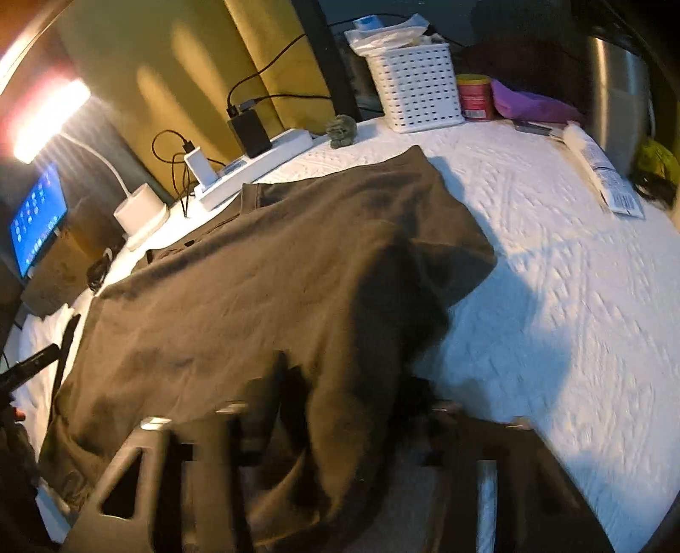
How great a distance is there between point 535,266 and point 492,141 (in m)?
0.186

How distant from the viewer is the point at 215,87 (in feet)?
0.878

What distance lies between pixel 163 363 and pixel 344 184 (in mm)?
209

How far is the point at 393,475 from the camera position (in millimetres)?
85

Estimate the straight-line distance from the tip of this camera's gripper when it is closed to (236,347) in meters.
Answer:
0.067

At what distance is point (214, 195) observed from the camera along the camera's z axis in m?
0.313

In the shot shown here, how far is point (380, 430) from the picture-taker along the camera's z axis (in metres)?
0.087

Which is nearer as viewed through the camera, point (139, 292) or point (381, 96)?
point (139, 292)

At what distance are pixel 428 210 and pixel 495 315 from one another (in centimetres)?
8.8

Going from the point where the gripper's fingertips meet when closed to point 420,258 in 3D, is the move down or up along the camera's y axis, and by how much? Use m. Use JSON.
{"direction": "up", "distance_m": 0.053}

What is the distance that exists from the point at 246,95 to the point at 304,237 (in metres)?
0.294

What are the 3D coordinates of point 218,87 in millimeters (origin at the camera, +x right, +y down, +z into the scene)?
(-176, -299, 269)

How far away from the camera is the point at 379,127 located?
12.59 inches

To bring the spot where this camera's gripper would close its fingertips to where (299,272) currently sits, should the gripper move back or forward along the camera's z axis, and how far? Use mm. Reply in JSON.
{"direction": "forward", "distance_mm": 47}

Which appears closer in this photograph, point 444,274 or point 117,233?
point 444,274

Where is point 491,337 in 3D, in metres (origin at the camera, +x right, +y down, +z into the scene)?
(0.077, 0.023, 0.114)

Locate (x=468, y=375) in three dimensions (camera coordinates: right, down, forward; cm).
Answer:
(6.1, 4.0, 10.7)

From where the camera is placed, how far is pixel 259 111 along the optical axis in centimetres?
32.4

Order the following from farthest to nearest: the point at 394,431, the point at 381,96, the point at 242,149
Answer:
the point at 242,149 → the point at 381,96 → the point at 394,431

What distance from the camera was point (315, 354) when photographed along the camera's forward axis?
12.7 cm

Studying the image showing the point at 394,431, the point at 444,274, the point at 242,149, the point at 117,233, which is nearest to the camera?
the point at 394,431

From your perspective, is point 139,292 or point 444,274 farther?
point 139,292

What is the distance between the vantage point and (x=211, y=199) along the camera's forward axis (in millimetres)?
315

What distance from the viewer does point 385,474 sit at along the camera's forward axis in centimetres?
8.5

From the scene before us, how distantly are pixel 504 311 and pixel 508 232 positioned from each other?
0.063 m

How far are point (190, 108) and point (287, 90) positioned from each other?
15.5cm

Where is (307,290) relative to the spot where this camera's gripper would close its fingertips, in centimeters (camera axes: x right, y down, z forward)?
(-2.0, -3.7, 3.4)
